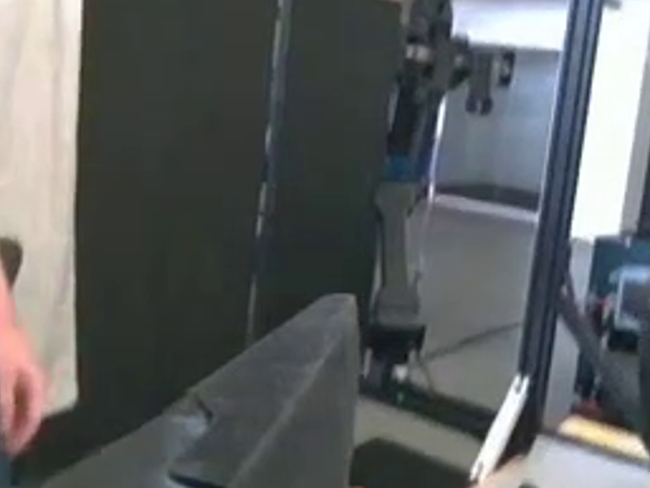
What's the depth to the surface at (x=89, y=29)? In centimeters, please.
It's about 237.7 cm away.
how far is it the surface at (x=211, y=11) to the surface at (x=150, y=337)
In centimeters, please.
Somewhere around 108.2 cm.
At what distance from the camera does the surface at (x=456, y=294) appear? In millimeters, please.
About 4853 mm from the camera.
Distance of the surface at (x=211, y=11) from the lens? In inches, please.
106.2 in or so.
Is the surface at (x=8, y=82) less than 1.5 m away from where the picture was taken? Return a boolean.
false
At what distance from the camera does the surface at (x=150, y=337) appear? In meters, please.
It's 2.771 m away.
